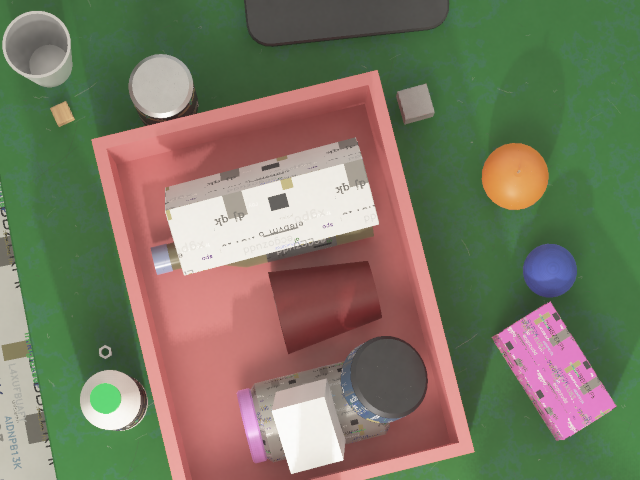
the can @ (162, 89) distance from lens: 7 feet.
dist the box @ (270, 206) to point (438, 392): 1 foot.
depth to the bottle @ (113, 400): 7 feet.
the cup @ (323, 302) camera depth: 7 feet.
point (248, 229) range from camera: 7 feet.
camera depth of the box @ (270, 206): 7 feet.
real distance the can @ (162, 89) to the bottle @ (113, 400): 1 foot.
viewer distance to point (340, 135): 7 feet.
